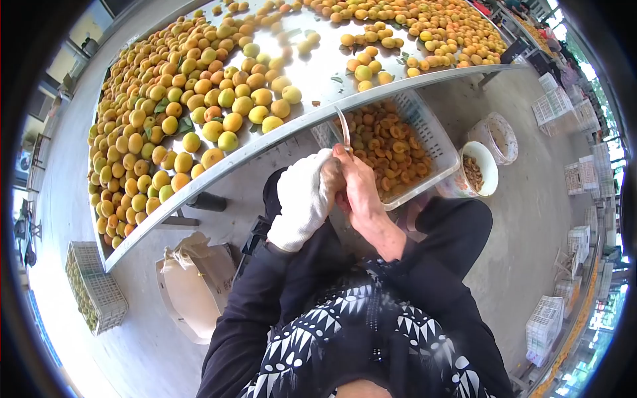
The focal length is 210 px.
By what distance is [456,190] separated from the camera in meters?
0.69

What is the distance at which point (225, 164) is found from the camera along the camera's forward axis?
33.7 cm

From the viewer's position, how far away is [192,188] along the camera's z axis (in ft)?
1.09

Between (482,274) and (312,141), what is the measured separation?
108.3 centimetres

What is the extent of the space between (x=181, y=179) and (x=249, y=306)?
0.964ft

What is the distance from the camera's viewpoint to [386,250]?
10.96 inches

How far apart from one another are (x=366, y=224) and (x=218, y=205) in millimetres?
658

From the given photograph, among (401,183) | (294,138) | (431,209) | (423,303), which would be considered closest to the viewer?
(423,303)

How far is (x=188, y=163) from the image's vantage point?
1.200 feet

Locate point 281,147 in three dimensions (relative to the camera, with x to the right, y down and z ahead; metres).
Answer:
(-0.185, -0.269, 0.805)

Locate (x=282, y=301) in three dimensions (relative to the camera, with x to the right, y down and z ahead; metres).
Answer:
(-0.095, 0.195, 0.411)

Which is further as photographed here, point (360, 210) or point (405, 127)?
point (405, 127)

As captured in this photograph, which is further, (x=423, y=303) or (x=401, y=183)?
(x=401, y=183)

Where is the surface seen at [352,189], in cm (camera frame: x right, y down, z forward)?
(3.4, -3.0, 26.5)

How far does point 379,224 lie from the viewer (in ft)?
0.87

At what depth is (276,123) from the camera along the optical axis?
1.209ft

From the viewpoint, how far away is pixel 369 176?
0.28 m

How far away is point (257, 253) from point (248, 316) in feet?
0.33

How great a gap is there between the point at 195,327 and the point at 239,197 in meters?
0.53

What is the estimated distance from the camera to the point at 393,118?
2.233 ft

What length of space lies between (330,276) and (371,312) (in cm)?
14.2

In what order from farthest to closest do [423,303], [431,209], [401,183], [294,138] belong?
1. [294,138]
2. [401,183]
3. [431,209]
4. [423,303]
